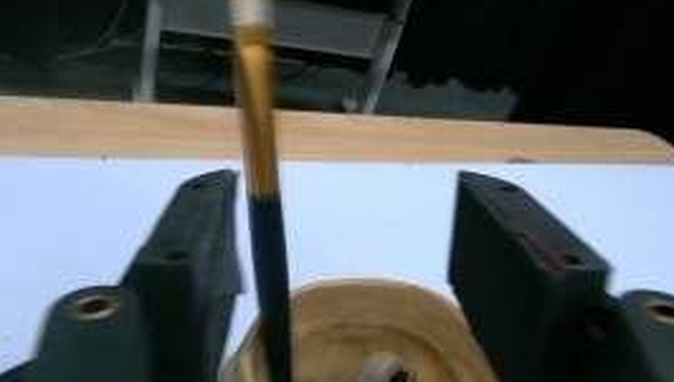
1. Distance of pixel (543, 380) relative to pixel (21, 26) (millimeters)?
approximately 1585 millimeters
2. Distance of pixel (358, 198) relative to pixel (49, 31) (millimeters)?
approximately 1316 millimeters
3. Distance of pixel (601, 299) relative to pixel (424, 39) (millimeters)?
approximately 2333 millimeters
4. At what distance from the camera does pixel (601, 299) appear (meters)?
approximately 0.078 meters
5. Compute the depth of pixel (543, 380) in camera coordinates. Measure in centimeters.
approximately 8.2 centimeters
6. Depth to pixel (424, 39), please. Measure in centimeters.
approximately 229.9 centimeters
